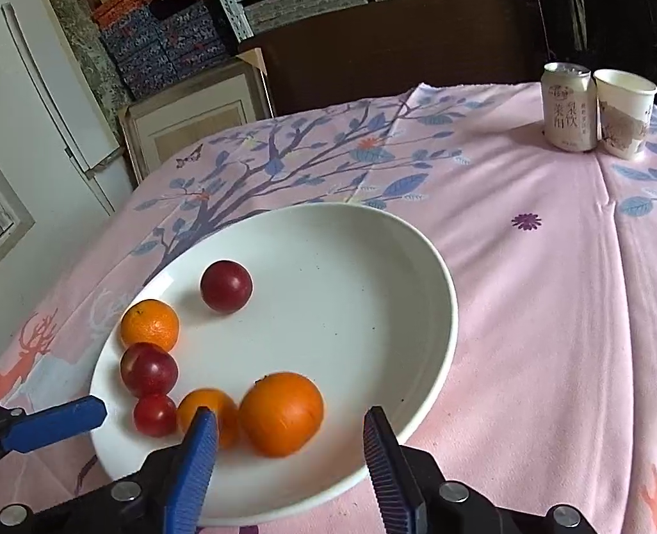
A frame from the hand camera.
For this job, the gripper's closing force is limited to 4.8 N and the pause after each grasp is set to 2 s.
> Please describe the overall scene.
A large white plate holding several round orange and red fruits rests on a pink cloth decorated with a tree and leaves. A can and a cup stand together near the far right corner, while a pale door and a framed object appear in the background at left. Black and blue gripper fingers extend into the lower part of the view.
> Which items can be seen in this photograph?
The view includes a plate, orange and dark red round fruits, a can, a cup, a patterned pink cloth, a framed object and parts of a gripper.
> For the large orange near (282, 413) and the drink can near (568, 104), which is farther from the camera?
It's the drink can.
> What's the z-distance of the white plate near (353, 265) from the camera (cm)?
It's 29.5 cm away.
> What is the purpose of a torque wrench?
A torque wrench is used to tighten a fastener to a specified torque.
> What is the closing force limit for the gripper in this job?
The closing force of the gripper is limited to 4.8 N.
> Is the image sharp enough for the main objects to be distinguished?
Yes, the main objects are distinguishable, although the image is somewhat soft in its finer detail.
